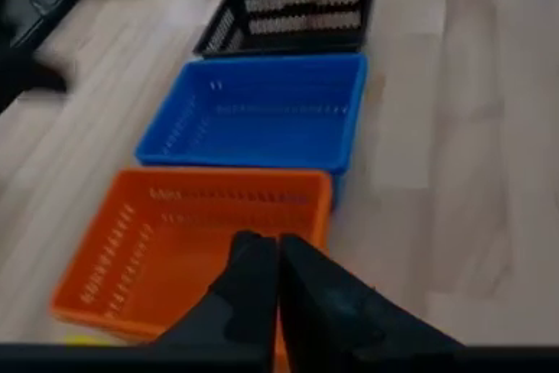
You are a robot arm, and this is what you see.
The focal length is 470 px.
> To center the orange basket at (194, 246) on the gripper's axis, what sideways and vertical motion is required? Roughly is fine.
Move the gripper 5 centimeters left and 11 centimeters down.
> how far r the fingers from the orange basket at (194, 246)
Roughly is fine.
That's about 25 centimeters.
